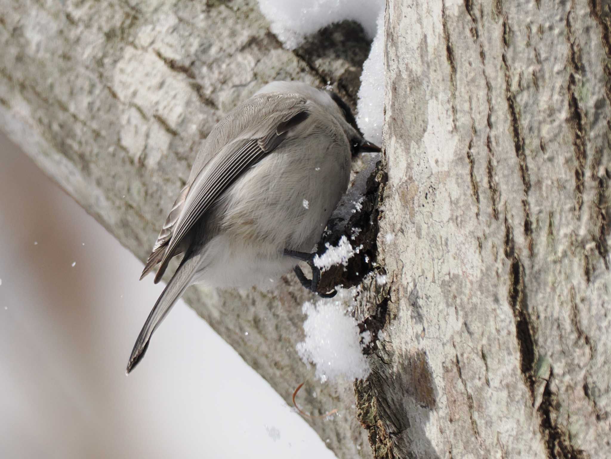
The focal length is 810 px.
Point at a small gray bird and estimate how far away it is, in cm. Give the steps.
Pixel: (257, 196)
Endpoints: (127, 370), (337, 96)
Size in pixels = √((337 − 127)² + (370 − 96)²) = 345 px
Actual size ≈ 10.2 cm
Depth = focal length × actual size ÷ size in pixels = 810 × 10.2 ÷ 345 = 23.9 cm
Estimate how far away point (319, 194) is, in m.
0.231
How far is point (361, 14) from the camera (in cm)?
25.3
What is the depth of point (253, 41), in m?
0.256
